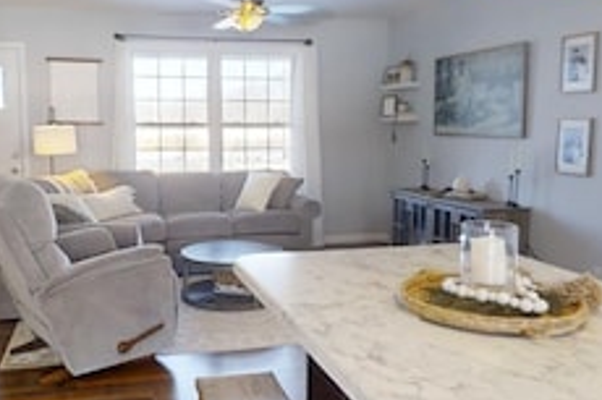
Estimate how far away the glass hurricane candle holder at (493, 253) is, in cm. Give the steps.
Edge pixels: (489, 219), (489, 288)
Physical span ≈ 16.3 cm
Span in the image = 288 − 219 = 69 px
Focal length ≈ 610 px
Distance = focal length × physical span / span in the image = 610 × 16.3 / 69 = 144.1 cm
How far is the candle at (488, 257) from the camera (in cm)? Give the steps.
Edge pixels: (489, 234), (489, 287)
Physical span ≈ 12.1 cm
Span in the image = 287 − 234 = 53 px
Distance = focal length × physical span / span in the image = 610 × 12.1 / 53 = 139.3 cm
